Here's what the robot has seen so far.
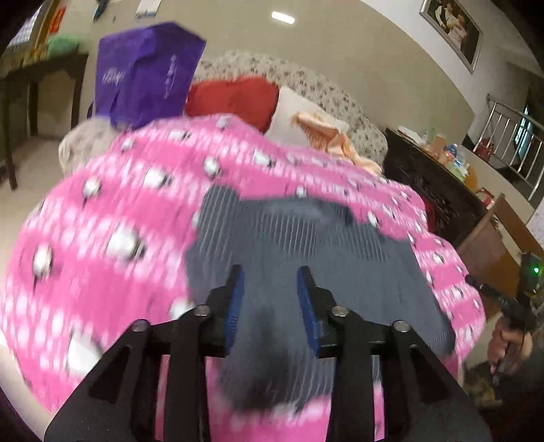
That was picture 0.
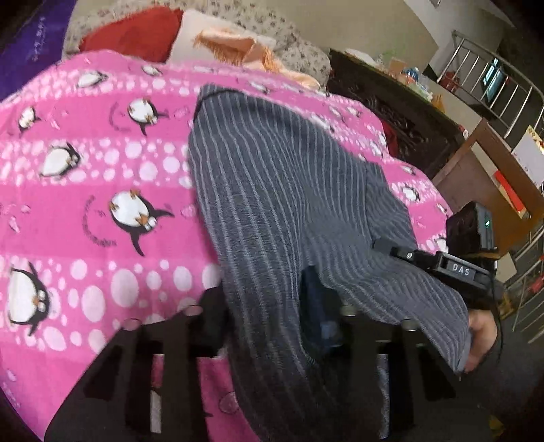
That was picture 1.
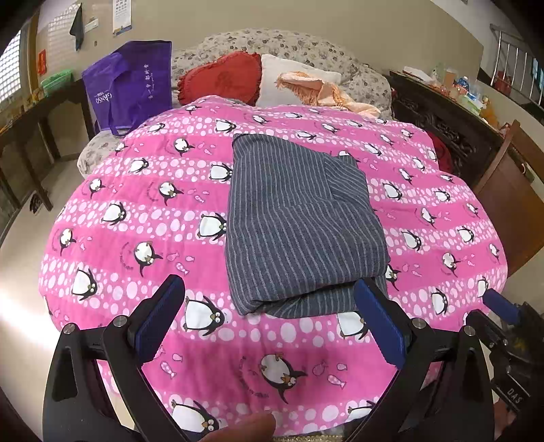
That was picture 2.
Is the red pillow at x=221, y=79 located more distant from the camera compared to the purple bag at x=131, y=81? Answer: Yes
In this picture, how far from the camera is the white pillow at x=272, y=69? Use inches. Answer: ~31.2 inches
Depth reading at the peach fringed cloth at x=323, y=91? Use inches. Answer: ~29.3 inches
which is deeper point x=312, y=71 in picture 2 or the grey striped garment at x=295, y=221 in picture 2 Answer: Point x=312, y=71 in picture 2
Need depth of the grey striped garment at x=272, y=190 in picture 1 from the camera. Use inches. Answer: ~5.4 inches
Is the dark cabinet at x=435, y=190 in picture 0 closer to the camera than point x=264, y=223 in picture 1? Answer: No
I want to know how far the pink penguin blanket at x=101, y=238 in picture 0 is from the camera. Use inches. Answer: ~7.6 inches
